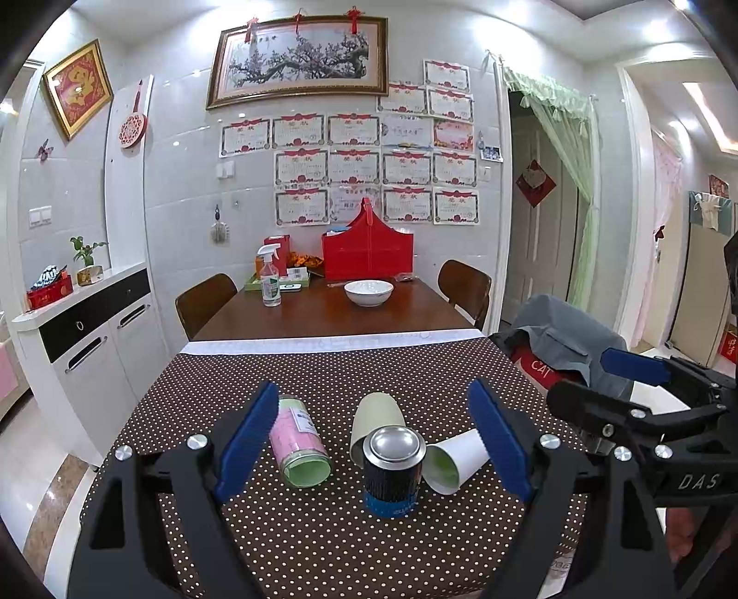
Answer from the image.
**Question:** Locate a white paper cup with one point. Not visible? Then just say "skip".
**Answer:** (455, 461)

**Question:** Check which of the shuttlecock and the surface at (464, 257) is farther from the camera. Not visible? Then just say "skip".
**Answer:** skip

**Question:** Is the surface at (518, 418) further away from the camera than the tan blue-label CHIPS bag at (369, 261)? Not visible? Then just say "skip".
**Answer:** skip

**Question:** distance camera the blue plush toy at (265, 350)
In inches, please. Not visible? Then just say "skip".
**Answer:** skip

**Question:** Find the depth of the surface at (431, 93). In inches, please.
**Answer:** 46.0 inches

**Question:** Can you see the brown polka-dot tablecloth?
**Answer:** Yes

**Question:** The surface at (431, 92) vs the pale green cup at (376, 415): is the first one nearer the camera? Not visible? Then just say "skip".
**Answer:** No

